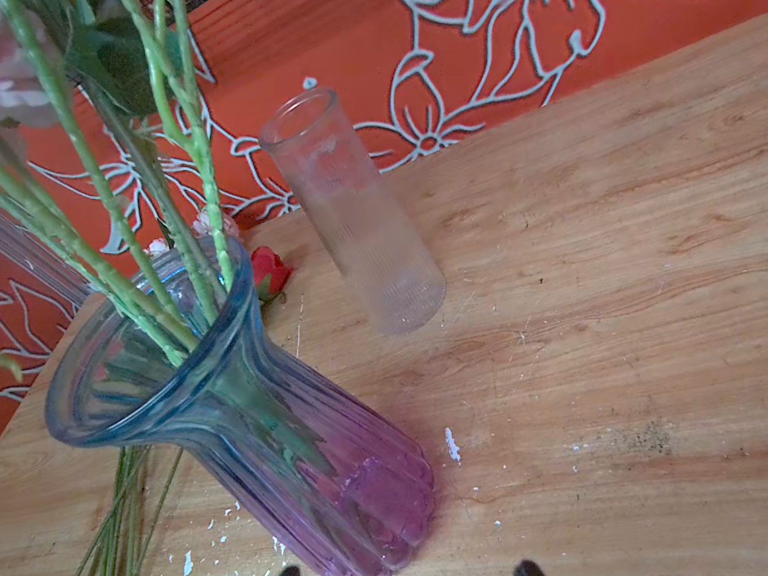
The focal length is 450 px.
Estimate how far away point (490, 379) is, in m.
0.367
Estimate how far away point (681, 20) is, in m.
0.511
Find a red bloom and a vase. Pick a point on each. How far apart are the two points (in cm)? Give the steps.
Red bloom: at (273, 273), depth ≈ 55.3 cm
Vase: at (326, 472), depth ≈ 23.9 cm
Difference across the image ≈ 18.6 cm
Depth difference = 55.3 - 23.9 = 31.4 cm
Total distance = sqrt(difference across the image^2 + depth difference^2) = sqrt(18.6^2 + 31.4^2) = 36.5 cm
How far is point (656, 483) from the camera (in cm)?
27.3
